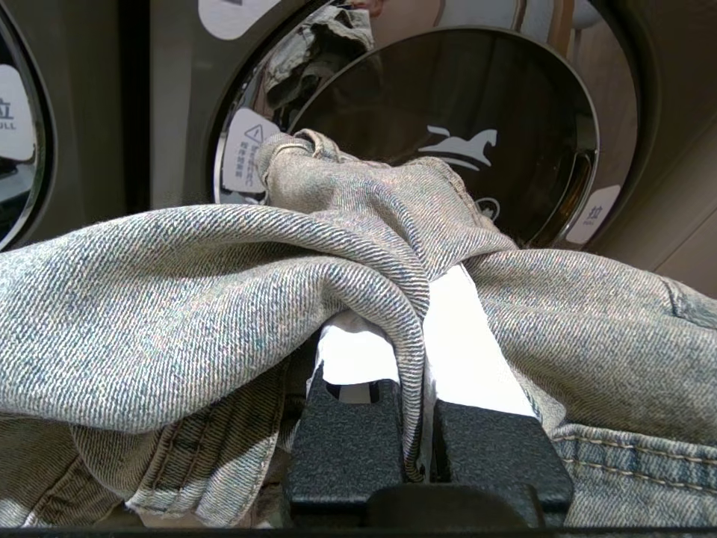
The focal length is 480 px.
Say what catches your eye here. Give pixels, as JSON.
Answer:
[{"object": "denim garment", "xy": [189, 300]}]

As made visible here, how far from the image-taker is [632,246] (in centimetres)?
72.6

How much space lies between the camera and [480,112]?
0.537 m

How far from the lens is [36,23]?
0.429 meters

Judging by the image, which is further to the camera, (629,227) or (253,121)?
(629,227)

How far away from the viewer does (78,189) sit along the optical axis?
22.10 inches

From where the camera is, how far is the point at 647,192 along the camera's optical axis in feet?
2.132

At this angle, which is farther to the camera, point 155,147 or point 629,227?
point 629,227

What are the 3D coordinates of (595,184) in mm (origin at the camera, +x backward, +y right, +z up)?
(-621, 304, 108)

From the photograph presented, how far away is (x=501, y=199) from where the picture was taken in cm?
63.8

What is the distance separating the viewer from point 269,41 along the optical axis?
17.39 inches

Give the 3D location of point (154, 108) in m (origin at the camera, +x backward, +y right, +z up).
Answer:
(-0.506, -0.213, 0.167)

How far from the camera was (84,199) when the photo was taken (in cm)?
57.5

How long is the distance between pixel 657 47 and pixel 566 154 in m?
0.146

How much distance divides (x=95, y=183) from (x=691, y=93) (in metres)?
0.691

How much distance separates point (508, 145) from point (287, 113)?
0.265 m

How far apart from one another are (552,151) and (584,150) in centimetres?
3.7

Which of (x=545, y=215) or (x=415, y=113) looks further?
(x=545, y=215)
